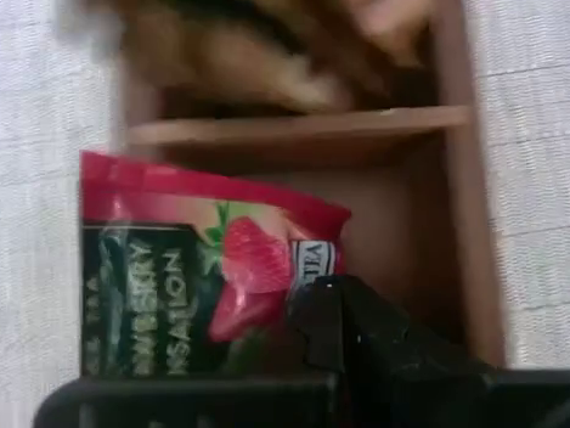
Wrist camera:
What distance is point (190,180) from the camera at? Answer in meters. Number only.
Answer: 0.084
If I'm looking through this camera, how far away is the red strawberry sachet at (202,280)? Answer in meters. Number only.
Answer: 0.083
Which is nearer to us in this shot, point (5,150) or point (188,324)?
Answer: point (188,324)
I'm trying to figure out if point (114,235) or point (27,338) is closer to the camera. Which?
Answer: point (114,235)
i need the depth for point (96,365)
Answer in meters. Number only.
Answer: 0.077
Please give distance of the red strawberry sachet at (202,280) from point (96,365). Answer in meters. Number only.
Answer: 0.026
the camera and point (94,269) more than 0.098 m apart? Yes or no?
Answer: no
